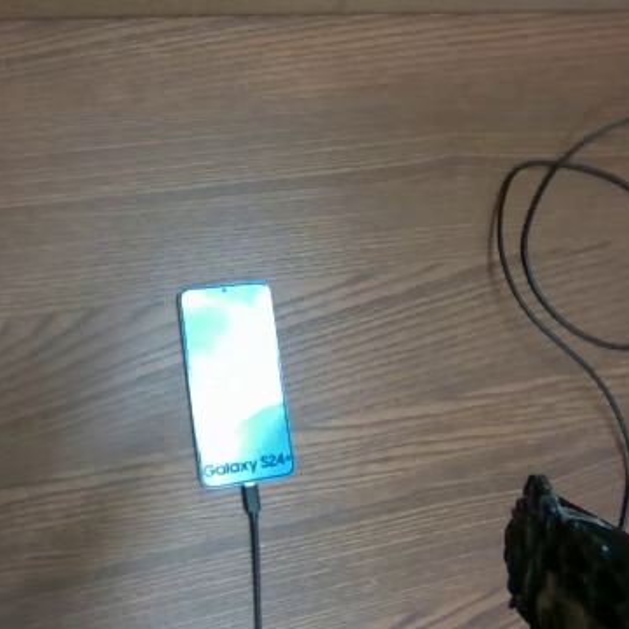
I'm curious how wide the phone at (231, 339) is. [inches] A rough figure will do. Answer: Approximately 3 inches.
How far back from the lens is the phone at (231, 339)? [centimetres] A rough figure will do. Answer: Approximately 46 centimetres.
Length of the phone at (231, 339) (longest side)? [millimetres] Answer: Approximately 156 millimetres.
